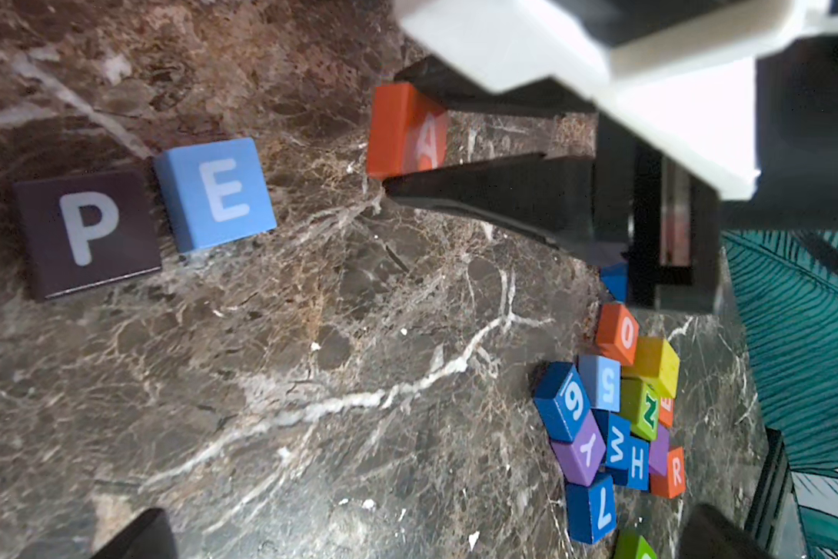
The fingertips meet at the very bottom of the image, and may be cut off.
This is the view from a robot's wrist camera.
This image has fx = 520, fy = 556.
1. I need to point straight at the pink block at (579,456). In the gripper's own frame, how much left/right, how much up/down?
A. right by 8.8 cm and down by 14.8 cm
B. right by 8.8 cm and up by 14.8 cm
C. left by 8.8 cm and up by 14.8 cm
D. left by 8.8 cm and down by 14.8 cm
A. right by 8.8 cm and down by 14.8 cm
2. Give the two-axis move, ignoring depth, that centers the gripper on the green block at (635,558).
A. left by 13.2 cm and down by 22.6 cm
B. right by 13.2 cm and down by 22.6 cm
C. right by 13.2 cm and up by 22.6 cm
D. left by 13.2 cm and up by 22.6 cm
B. right by 13.2 cm and down by 22.6 cm
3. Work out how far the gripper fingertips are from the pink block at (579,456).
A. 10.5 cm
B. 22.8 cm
B. 22.8 cm
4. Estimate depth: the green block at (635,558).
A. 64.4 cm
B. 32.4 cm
B. 32.4 cm
